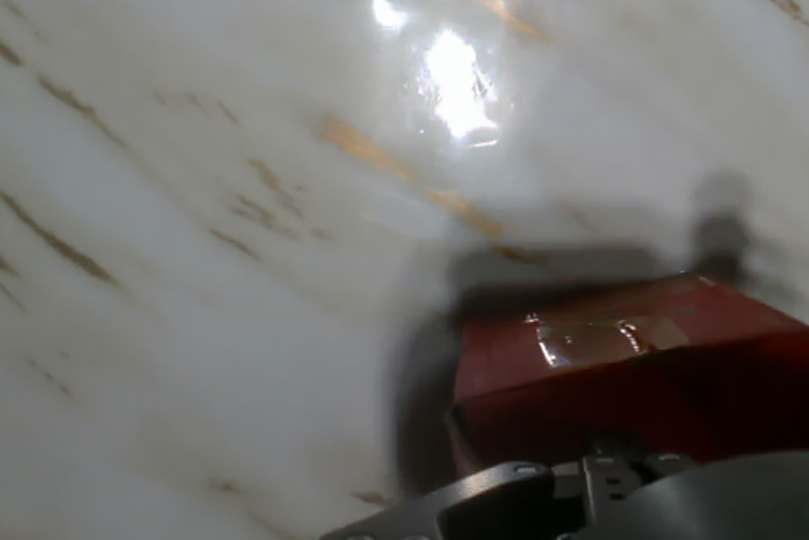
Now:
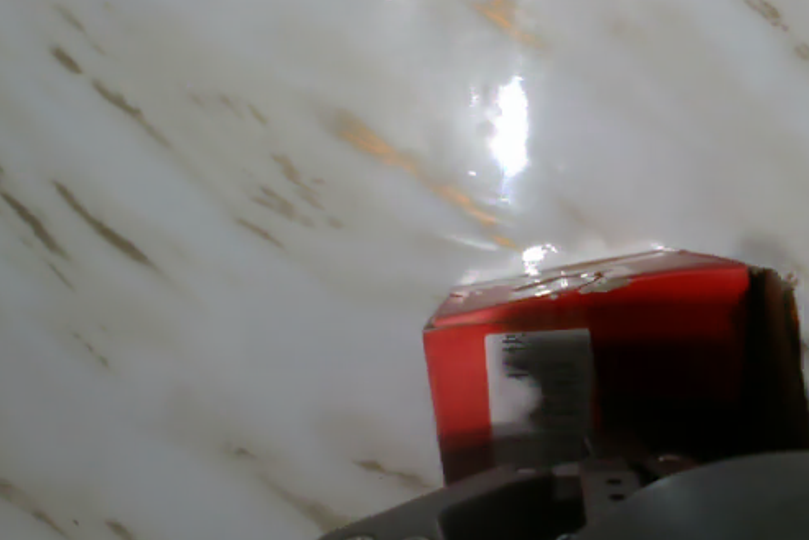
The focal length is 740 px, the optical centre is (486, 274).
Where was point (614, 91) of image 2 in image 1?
[624, 89]
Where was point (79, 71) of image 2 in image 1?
[21, 64]
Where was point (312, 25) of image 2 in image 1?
[289, 14]
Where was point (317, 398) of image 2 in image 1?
[302, 423]
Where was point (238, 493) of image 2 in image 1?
[218, 526]
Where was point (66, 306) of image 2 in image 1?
[18, 328]
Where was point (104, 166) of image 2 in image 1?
[55, 173]
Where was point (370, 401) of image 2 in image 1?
[360, 425]
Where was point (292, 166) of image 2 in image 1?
[270, 172]
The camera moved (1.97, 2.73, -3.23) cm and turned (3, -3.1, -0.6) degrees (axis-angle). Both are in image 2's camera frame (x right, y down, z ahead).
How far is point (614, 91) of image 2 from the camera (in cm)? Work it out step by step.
In image 1: (624, 89)
Lens distortion: small
Corrected for the turn = (624, 89) rotated by (-3, 3.1, 0.6) degrees = (666, 129)
Parallax in x = 666 − 614 = 52 px
Pixels from centre = 666 − 486 = 180 px
Depth = (focal length × move right − pixels from centre × move ahead) / parallax = (740 × 1.97 − 180 × (-3.23)) / 52 = (1457.8 − (-581.4)) / 52 = 2039.2 / 52 = 39.2 cm
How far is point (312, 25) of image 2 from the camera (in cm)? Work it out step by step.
In image 1: (289, 14)
Lens distortion: small
Corrected for the turn = (289, 14) rotated by (-3, 3.1, 0.6) degrees = (337, 58)
Parallax in y = 58 − 25 = 33 px
Pixels from centre = 58 − 274 = -216 px
Depth = (focal length × move down − pixels from centre × move ahead) / parallax = (740 × 2.73 − (-216) × (-3.23)) / 33 = (2020.2 − 697.68) / 33 = 1322.52 / 33 = 40.1 cm
